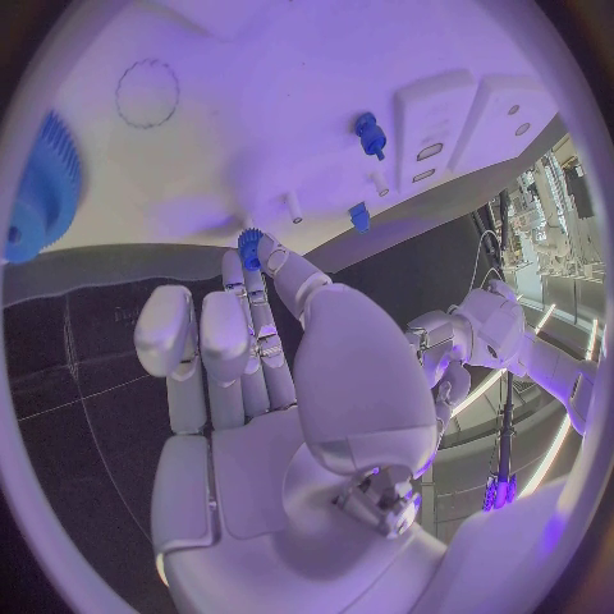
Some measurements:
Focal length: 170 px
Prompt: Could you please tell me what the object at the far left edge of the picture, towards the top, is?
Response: A large blue gear.

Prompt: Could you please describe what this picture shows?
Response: A white robotic hand grips a small blue toothed part beside a pale work surface with pegs and other blue parts, with another robotic arm visible on the right.

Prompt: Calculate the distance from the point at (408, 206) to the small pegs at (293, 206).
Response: 215 mm

